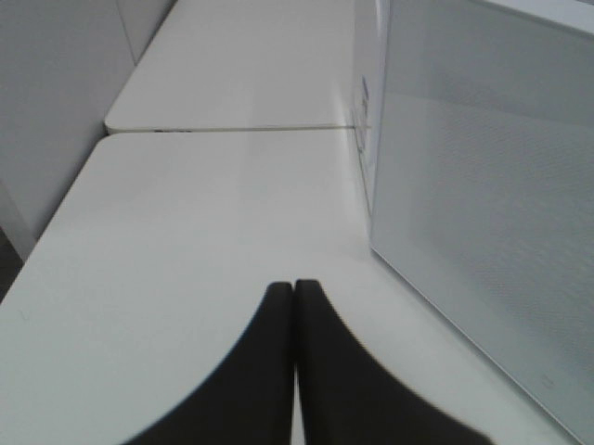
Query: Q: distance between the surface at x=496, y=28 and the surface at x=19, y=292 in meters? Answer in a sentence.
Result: The straight-line distance between the surface at x=496, y=28 and the surface at x=19, y=292 is 0.441 m.
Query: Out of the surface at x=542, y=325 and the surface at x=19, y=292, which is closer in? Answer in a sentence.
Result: Between the surface at x=19, y=292 and the surface at x=542, y=325, the nearer to the camera turns out to be the surface at x=542, y=325.
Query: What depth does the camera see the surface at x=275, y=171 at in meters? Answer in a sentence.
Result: In this image, the depth of the surface at x=275, y=171 is roughly 0.547 m.
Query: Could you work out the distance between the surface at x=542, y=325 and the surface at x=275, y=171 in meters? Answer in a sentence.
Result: Taking depth into account, the surface at x=542, y=325 and the surface at x=275, y=171 are 0.335 m apart.
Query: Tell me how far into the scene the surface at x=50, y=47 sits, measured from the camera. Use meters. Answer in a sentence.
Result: From the lens, the surface at x=50, y=47 is about 0.540 m away.
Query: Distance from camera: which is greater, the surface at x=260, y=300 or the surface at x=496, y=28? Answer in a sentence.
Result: Comparing how far the surface at x=260, y=300 and the surface at x=496, y=28 are from the camera, the farther is the surface at x=260, y=300.
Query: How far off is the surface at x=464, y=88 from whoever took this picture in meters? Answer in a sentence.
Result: Relative to the camera, the surface at x=464, y=88 sits at a depth of 0.269 m.
